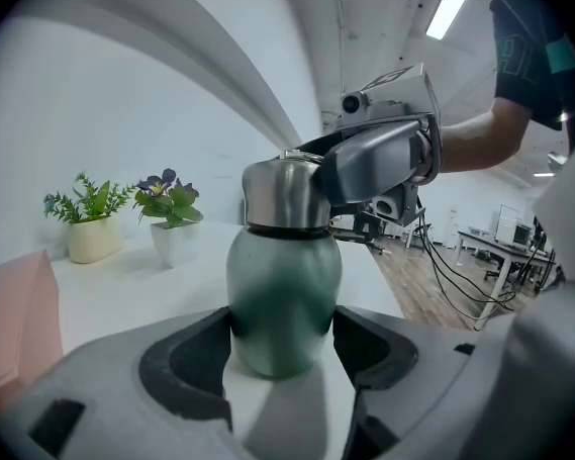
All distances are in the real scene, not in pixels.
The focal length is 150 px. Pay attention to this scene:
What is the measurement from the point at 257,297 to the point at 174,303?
0.15 metres

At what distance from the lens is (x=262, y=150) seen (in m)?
1.07

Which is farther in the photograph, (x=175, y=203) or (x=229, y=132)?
(x=229, y=132)

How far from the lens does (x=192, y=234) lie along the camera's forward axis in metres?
0.23

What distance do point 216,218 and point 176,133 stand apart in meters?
0.41

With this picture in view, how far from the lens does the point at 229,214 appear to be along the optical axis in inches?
31.66

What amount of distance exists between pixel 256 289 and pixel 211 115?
794 millimetres

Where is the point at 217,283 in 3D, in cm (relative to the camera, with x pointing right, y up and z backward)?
(-9.6, -7.4, -19.3)

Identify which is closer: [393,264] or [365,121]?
[365,121]

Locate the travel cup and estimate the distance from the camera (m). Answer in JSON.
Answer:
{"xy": [284, 281], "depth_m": 0.062}

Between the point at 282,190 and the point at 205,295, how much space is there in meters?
0.17

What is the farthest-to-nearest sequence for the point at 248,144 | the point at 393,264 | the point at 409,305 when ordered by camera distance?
the point at 393,264
the point at 409,305
the point at 248,144

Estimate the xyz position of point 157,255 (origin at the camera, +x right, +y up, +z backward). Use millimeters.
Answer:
(-259, -49, -244)

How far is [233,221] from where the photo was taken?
85.0 centimetres

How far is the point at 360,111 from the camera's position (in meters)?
0.12

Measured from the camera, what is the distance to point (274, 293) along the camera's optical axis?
0.06 metres

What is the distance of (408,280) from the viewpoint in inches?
63.61

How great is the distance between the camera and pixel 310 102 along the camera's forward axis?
1943 millimetres
